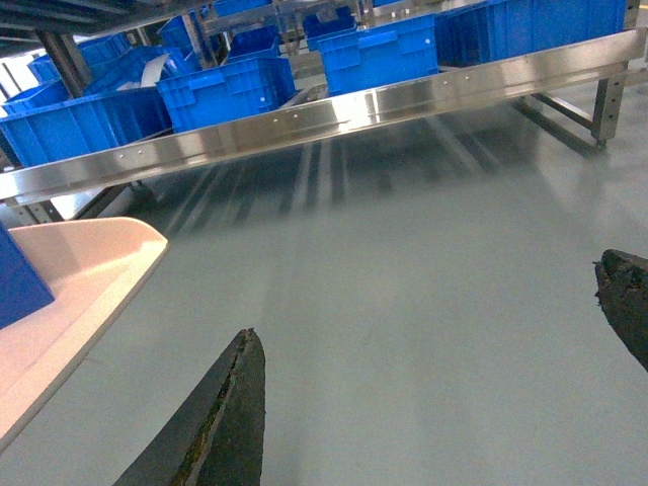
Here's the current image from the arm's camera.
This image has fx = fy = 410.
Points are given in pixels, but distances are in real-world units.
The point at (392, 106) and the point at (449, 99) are 16 cm apart.
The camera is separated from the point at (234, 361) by 8 cm.
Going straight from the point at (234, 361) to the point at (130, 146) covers 128 cm.
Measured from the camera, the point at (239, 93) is 123 cm away.
